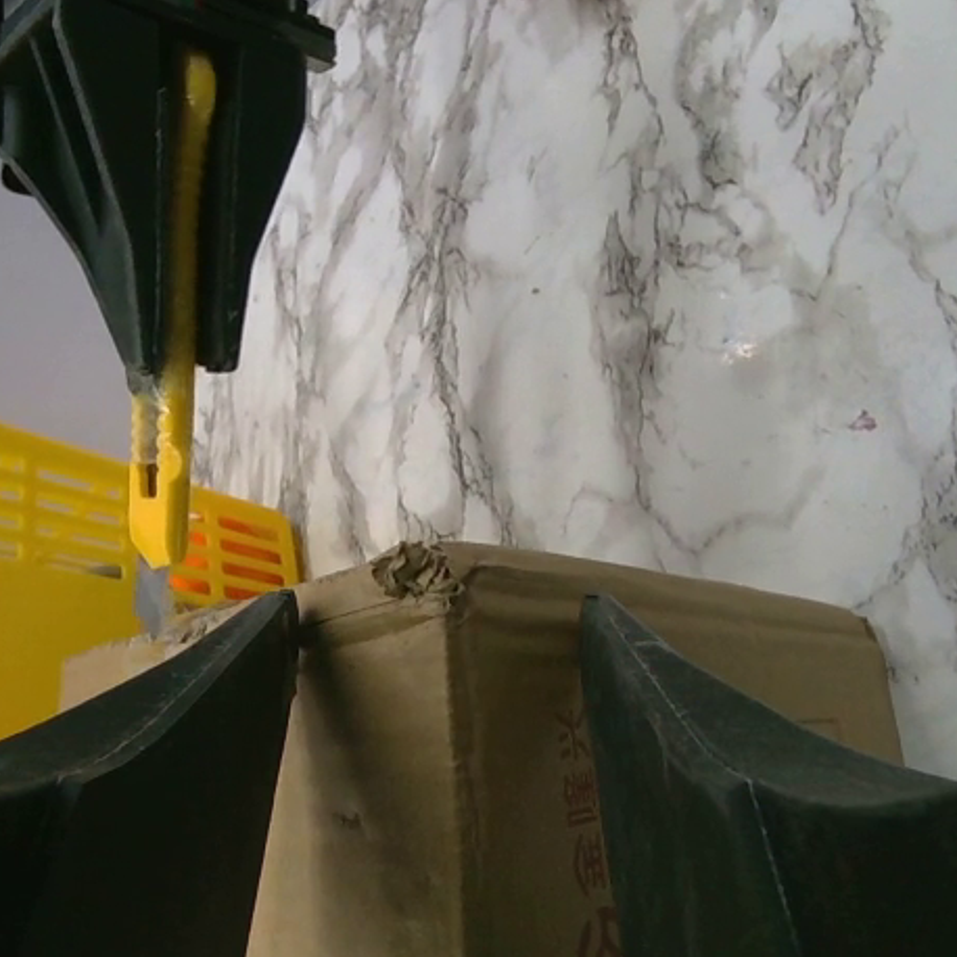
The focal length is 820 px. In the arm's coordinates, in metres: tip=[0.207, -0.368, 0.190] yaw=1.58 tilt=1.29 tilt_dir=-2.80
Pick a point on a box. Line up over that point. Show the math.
Box: pixel (435, 870)
Spot straight below the gripper: (436, 612)
Error right in the picture ≈ 0.009 m
Error up in the picture ≈ -0.042 m
Picture right, in the arm's axes = (cos(yaw), sin(yaw)) = (cos(1.58), sin(1.58)) = (-0.009, 1.000)
Picture up, in the arm's axes = (-sin(yaw), cos(yaw)) = (-1.000, -0.009)
Move = error right × picture right + error up × picture up = 0.009 × (-0.009, 1.000) + (-0.042) × (-1.000, -0.009) = (0.042, 0.009) m
New position = tip + move = (0.207, -0.368) + (0.042, 0.009) = (0.249, -0.359) m
Distance to move = √(0.042² + 0.009²) = 0.043 m
Lined up before moving (within 0.02 m)? 0.043 ≥ 0.02, so no
